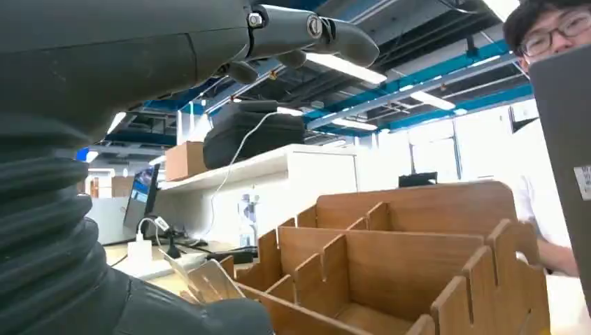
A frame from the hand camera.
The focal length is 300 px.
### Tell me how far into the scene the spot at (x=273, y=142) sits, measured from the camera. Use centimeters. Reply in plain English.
The camera sees the spot at (x=273, y=142) at a depth of 74.8 cm.

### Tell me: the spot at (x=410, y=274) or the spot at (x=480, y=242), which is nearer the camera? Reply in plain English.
Measured from the camera, the closer of the spot at (x=410, y=274) and the spot at (x=480, y=242) is the spot at (x=480, y=242).

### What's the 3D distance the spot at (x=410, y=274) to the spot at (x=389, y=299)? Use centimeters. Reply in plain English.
Between the spot at (x=410, y=274) and the spot at (x=389, y=299), the distance is 2.8 cm.

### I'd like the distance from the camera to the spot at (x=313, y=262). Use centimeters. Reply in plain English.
The spot at (x=313, y=262) appears at a camera distance of 20.9 cm.

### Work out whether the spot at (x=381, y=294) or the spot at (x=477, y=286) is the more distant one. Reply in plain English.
Looking at the spot at (x=381, y=294) and the spot at (x=477, y=286), the one further back is the spot at (x=381, y=294).

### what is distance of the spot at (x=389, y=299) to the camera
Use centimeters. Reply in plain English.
Measured from the camera, the spot at (x=389, y=299) is 19.9 cm away.

